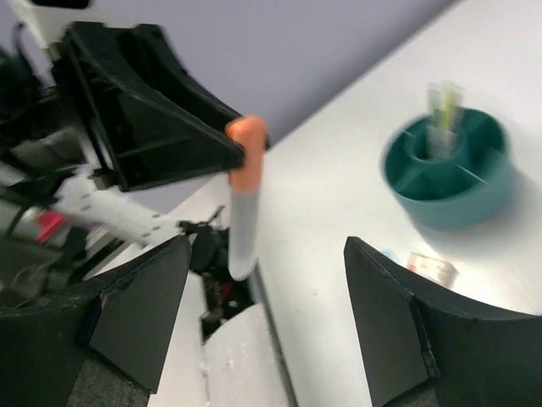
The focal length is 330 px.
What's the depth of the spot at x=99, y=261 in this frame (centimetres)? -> I'd estimate 103.5 centimetres.
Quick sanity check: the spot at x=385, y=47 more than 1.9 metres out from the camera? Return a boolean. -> False
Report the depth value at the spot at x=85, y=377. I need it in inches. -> Roughly 2.9 inches from the viewpoint.
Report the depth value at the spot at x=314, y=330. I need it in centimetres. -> 49.7 centimetres from the camera.
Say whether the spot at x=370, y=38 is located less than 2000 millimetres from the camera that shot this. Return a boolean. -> True
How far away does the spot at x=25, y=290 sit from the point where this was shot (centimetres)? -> Somewhere near 229.4 centimetres.
